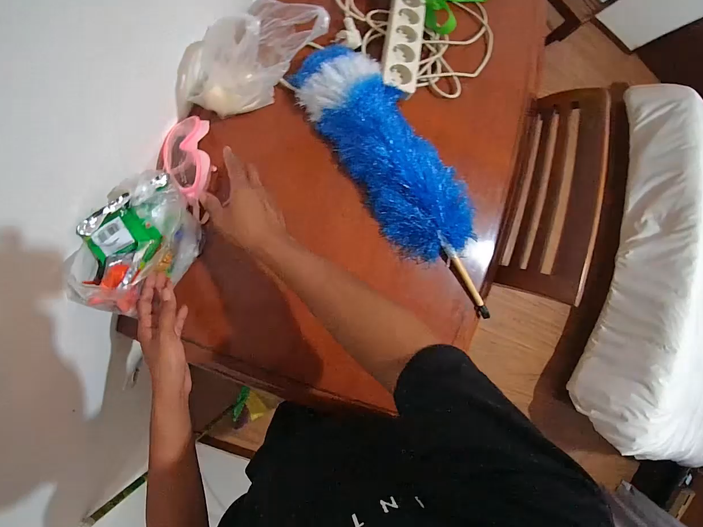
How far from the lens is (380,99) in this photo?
19.40 inches

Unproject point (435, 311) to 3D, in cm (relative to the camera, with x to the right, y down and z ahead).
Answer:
(14.2, 7.9, 57.7)

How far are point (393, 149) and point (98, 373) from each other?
0.602 m

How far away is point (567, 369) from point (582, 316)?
0.272 metres

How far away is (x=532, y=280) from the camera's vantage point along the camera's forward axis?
535mm

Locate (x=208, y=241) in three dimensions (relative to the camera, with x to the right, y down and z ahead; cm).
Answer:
(-22.9, -3.8, 53.1)

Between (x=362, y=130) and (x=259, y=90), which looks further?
(x=362, y=130)

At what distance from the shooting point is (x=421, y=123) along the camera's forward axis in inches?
22.70

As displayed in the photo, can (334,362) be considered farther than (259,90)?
Yes

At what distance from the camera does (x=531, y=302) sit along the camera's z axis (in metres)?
1.341

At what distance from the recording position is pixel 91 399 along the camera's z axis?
1.438ft

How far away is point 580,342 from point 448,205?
4.645 feet

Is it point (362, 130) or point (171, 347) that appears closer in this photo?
point (171, 347)

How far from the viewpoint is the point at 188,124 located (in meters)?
0.493

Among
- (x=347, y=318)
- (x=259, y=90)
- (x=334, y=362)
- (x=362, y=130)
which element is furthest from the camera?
(x=334, y=362)

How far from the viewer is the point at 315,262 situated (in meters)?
0.381

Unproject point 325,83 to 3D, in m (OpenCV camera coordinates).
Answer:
(-0.032, -0.273, 0.479)

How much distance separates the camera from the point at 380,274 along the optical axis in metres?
0.561

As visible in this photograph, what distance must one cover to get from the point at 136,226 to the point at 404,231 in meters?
0.386

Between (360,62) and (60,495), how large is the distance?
84.6cm

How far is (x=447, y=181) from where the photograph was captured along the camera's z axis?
0.530 meters

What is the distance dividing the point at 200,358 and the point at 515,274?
56.7 centimetres

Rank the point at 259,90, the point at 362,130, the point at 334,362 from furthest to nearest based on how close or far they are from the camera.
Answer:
1. the point at 334,362
2. the point at 362,130
3. the point at 259,90
